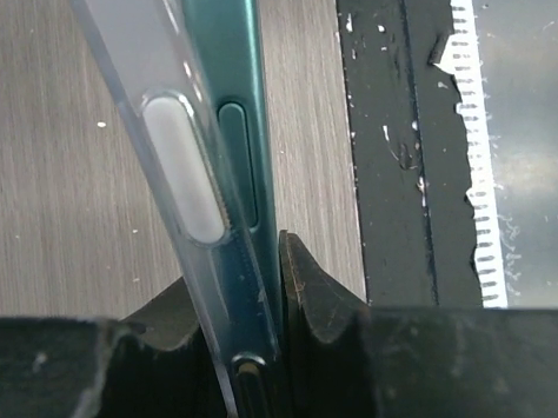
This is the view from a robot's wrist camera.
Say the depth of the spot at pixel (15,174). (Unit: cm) 31.1 cm
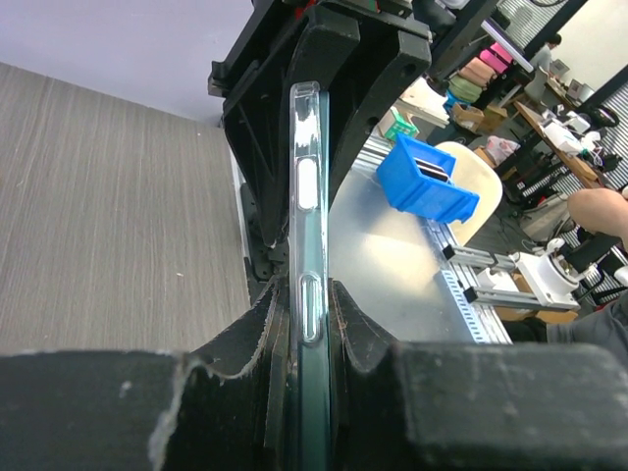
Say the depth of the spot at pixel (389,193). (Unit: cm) 91.0 cm
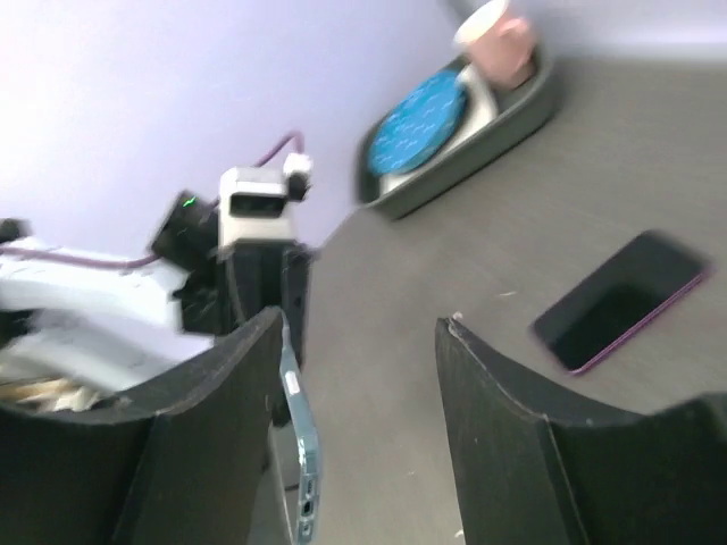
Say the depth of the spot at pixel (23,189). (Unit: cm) 72.4 cm
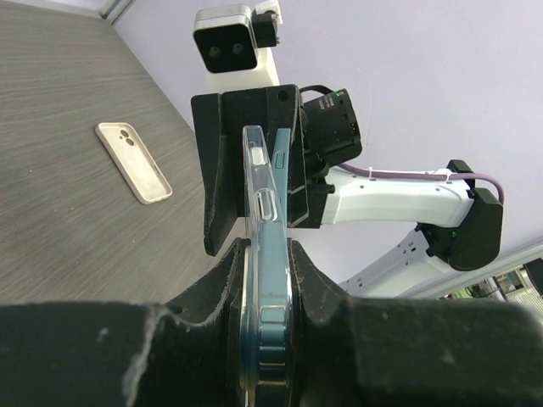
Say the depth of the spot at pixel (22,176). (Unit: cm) 38.8 cm
